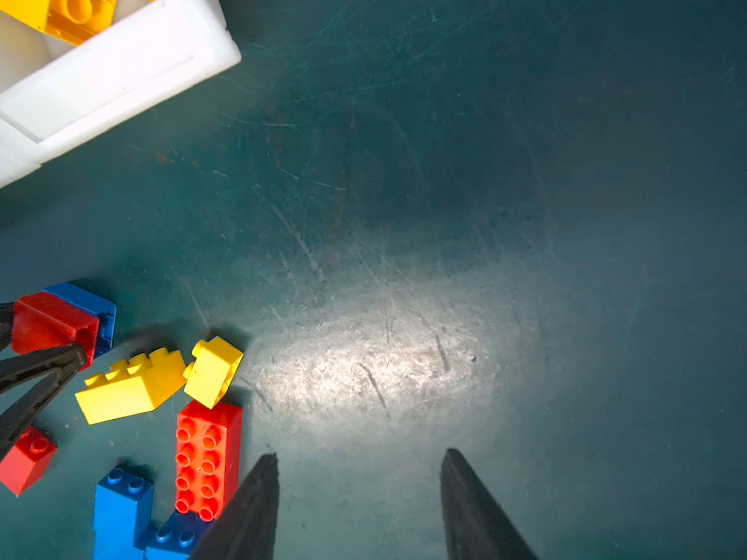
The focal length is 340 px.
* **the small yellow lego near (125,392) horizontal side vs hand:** Left.
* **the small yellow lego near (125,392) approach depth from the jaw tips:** 0.08m.
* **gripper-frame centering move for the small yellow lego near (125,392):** 0.12m to the left, 0.05m down.
